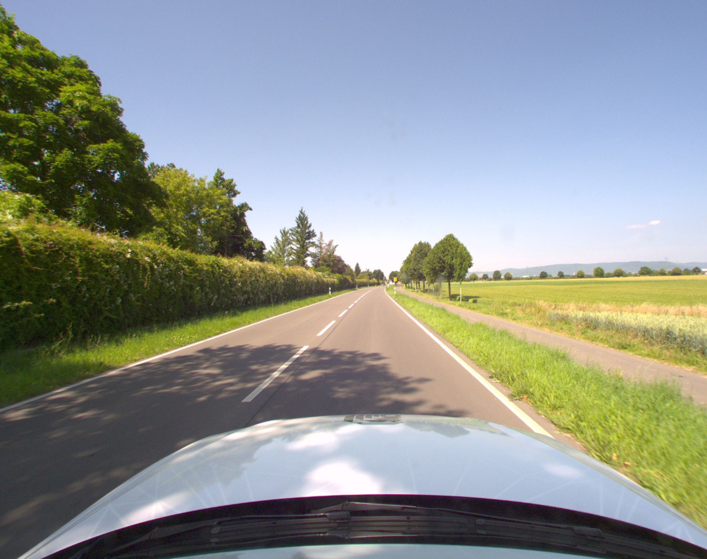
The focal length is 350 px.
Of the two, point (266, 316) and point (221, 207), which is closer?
point (266, 316)

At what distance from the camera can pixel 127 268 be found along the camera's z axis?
11105mm

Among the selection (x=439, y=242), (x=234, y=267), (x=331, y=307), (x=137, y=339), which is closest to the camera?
(x=137, y=339)

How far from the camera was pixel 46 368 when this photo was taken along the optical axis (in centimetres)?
642

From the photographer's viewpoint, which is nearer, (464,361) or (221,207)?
(464,361)

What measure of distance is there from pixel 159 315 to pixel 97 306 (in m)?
2.96

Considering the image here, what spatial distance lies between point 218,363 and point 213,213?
22123mm

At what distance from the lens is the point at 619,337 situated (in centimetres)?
1167

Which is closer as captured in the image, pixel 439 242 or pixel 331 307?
pixel 331 307

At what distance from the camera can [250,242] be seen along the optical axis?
101 feet

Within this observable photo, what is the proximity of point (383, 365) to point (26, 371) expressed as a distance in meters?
6.65

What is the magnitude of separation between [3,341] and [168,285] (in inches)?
224

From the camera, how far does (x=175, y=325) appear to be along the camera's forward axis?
13372 mm

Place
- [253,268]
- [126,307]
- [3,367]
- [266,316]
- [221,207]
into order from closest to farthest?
[3,367], [126,307], [266,316], [253,268], [221,207]

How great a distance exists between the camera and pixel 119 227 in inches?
638

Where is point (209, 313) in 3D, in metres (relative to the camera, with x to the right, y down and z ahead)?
(-6.56, 1.54, 16.35)

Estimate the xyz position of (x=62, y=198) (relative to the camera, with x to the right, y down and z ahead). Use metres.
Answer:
(-11.00, -3.03, 13.76)

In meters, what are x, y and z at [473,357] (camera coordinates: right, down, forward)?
(2.37, 1.51, 6.78)

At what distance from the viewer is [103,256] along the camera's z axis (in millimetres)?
10341

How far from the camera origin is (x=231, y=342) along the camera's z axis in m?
9.80

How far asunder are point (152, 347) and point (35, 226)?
3908 mm

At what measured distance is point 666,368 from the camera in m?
7.97

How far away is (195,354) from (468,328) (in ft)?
23.1
